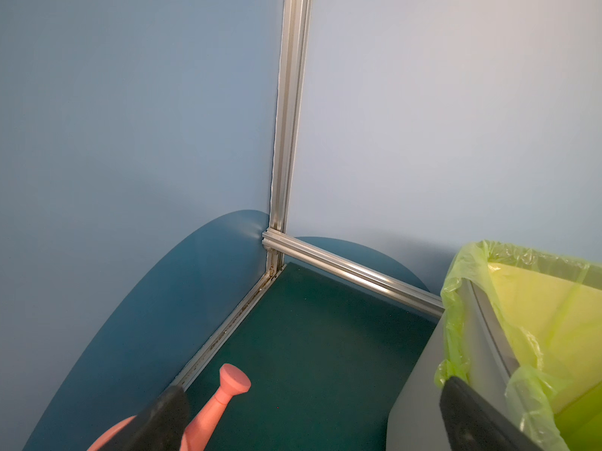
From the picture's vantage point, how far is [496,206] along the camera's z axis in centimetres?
39.9

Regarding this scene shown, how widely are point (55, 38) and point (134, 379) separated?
0.36m

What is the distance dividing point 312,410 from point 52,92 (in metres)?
0.44

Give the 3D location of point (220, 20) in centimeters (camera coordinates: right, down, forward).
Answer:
(-9.1, -21.6, 31.1)

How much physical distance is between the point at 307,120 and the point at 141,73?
11.09 inches

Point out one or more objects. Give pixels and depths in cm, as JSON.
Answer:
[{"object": "pink watering can", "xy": [227, 390], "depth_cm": 27.7}]

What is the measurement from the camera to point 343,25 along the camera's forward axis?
395mm

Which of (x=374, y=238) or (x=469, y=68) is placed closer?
(x=469, y=68)

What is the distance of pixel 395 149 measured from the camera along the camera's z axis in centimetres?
43.0

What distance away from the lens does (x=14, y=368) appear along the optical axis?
0.22 m

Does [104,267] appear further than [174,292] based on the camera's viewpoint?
No

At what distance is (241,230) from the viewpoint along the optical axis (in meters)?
0.49

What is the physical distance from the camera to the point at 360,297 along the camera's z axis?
575 mm

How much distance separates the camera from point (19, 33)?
0.17 metres

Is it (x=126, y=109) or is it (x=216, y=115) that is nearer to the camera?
(x=126, y=109)

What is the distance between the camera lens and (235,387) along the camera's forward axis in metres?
0.28

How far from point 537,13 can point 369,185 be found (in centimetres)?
27.6

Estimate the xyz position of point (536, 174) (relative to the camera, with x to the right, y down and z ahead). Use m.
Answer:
(0.343, -0.068, 0.361)
